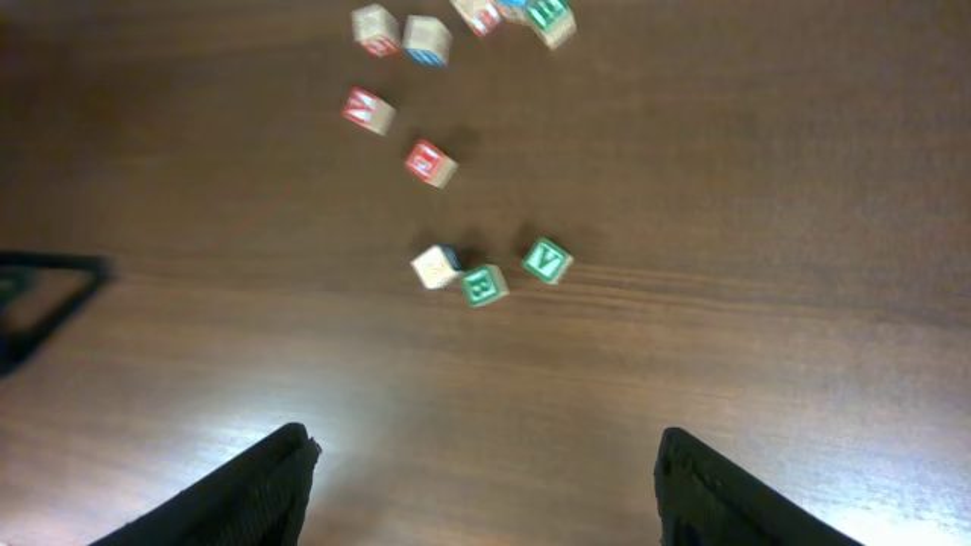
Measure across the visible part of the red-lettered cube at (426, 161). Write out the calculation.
Physical span ≈ 4.3 cm
Endpoints: (412, 152), (450, 178)
Apparent span = √((450 - 412)² + (178 - 152)²) = 46 px
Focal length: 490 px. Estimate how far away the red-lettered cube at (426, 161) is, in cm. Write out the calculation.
Depth = focal length · physical span / apparent span = 490 · 4.3 / 46 = 45.8 cm
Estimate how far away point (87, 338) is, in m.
0.633
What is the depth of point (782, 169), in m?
0.398
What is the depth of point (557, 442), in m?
0.450
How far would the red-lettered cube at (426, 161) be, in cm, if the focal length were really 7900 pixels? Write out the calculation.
Depth = focal length · physical span / apparent span = 7900 · 4.3 / 46 = 738.5 cm
